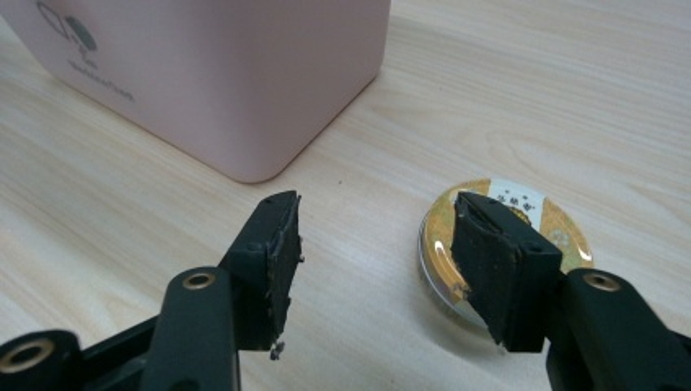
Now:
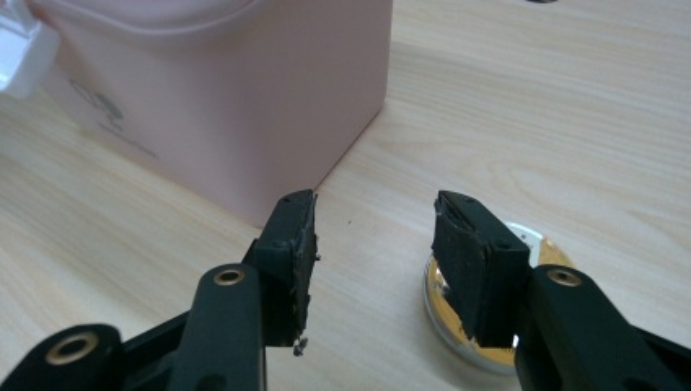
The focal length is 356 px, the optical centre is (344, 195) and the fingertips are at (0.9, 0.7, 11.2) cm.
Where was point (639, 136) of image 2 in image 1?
[638, 115]
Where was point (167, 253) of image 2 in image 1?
[139, 205]
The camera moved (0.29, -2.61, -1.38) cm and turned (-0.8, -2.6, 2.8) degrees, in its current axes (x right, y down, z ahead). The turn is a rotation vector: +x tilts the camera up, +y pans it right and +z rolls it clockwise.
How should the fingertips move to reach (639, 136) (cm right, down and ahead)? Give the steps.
Match in image 1: (638, 115)
Lens distortion: small
Without the rotation = (638, 115) rotated by (0.8, 2.6, -2.8) degrees = (663, 91)
Shift in y = 91 − 136 = -45 px
Pixels from centre = 91 − 195 = -104 px
Depth = (focal length × move down − pixels from centre × move ahead) ÷ shift = (356 × (-2.61) − (-104) × (-1.38)) ÷ (-45) = (-929.16 − 143.52) ÷ (-45) = -1072.68 ÷ (-45) = 23.8 cm
Right of the camera ≈ 20.0 cm
Down from the camera ≈ -4.0 cm
From the fingertips = (right, down, depth) − fingertips = (20.0, -4.0, 23.8) − (0.9, 0.7, 11.2) = (19.1, -4.7, 12.6) cm
Is that point where the fingertips would close? no
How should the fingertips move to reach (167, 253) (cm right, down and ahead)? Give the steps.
Match in image 1: (139, 205)
Lens distortion: small
Without the rotation = (139, 205) rotated by (0.8, 2.6, -2.8) degrees = (161, 209)
Shift in y = 209 − 253 = -44 px
Pixels from centre = 209 − 195 = 14 px
Depth = (focal length × move down − pixels from centre × move ahead) ÷ shift = (356 × (-2.61) − 14 × (-1.38)) ÷ (-44) = (-929.16 − (-19.32)) ÷ (-44) = -909.84 ÷ (-44) = 20.7 cm
Right of the camera = (x − centre x) × depth ÷ focal length = (167 − 344) × 20.7 ÷ 356 = -10.3 cm
Down from the camera = (y − centre y) × depth ÷ focal length = (253 − 195) × 20.7 ÷ 356 = 3.4 cm
From the fingertips = (right, down, depth) − fingertips = (-10.3, 3.4, 20.7) − (0.9, 0.7, 11.2) = (-11.2, 2.7, 9.5) cm
Is that point where the fingertips would close? no
